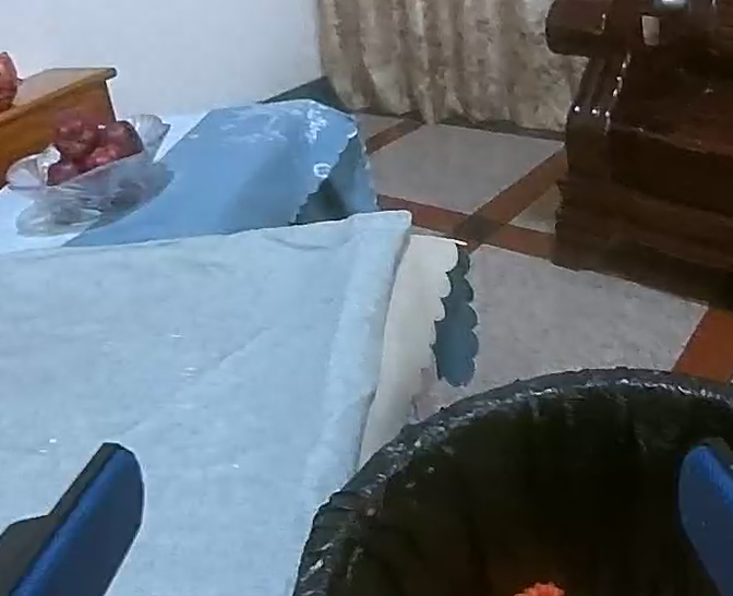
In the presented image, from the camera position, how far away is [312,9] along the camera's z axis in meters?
2.657

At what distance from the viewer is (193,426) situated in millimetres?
508

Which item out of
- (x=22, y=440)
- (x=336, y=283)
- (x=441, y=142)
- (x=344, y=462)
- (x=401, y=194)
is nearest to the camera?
(x=344, y=462)

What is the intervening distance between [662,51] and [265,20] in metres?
1.617

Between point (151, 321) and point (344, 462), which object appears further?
point (151, 321)

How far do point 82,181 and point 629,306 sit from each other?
1.095 metres

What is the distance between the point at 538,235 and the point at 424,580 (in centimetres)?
137.6

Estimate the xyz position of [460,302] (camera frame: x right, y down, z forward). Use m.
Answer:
(0.103, 0.006, 0.729)

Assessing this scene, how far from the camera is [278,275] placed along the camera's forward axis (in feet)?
2.168

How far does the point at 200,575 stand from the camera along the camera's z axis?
0.386 m

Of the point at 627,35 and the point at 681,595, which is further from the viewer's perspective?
the point at 627,35

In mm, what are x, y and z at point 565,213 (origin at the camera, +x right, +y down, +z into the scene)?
(452, -190, 1472)

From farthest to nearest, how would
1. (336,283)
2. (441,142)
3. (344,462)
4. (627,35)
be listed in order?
(441,142) → (627,35) → (336,283) → (344,462)

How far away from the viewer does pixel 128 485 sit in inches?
4.45

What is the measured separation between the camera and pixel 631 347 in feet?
4.098

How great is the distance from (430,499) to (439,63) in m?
2.282

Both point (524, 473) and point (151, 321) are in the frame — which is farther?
point (151, 321)

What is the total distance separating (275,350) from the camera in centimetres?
57.0

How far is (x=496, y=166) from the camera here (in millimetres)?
2109

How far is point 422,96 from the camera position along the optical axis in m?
2.538

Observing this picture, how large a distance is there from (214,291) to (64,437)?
0.215m

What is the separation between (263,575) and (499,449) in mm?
174

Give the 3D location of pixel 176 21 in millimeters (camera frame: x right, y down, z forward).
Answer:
(-693, -973, 2184)
